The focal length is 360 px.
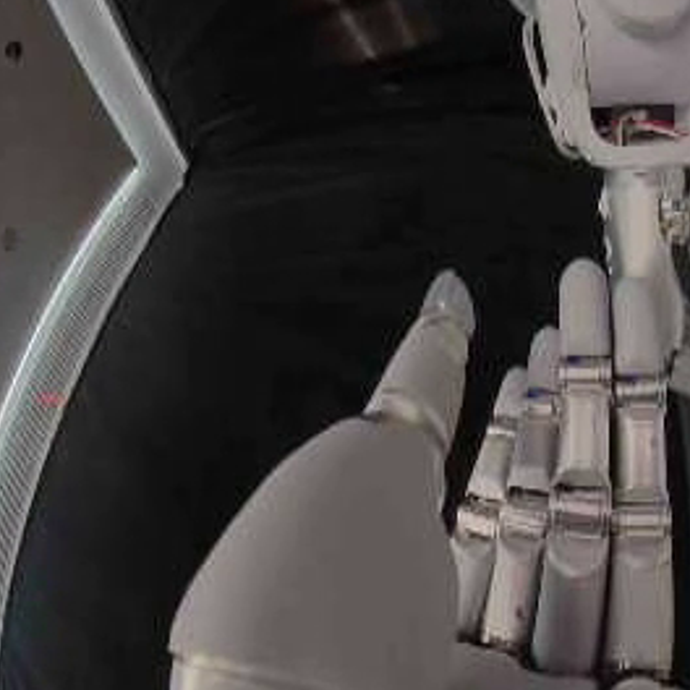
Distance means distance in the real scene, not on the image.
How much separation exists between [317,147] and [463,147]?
0.57m

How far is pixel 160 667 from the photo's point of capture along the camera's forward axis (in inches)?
24.76

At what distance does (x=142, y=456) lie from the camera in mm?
934

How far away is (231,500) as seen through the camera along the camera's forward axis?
776mm

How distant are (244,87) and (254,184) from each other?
0.43 meters

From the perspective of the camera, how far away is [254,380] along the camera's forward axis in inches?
36.15

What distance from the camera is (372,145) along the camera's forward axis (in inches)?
50.07

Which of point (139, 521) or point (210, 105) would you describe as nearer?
point (139, 521)

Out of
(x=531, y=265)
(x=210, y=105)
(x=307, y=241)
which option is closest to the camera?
(x=531, y=265)

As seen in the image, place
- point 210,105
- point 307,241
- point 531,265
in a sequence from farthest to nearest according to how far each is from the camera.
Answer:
point 210,105, point 307,241, point 531,265

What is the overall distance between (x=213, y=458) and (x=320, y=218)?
0.66m

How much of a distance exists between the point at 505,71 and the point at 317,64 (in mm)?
720

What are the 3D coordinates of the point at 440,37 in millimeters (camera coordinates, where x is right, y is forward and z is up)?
(299, 1141, 917)

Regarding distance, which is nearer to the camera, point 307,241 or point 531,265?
point 531,265

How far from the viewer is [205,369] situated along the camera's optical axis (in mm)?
1003

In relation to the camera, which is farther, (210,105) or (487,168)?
(210,105)

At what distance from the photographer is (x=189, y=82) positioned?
1.52 m

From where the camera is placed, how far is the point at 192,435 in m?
0.91

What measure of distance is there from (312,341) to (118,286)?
3.328ft

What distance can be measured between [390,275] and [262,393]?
15.83 inches

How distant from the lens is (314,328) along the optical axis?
0.93 meters

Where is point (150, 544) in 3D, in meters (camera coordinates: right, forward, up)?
(-0.514, 0.792, -0.376)

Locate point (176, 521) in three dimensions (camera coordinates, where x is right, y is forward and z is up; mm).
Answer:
(-430, 801, -327)
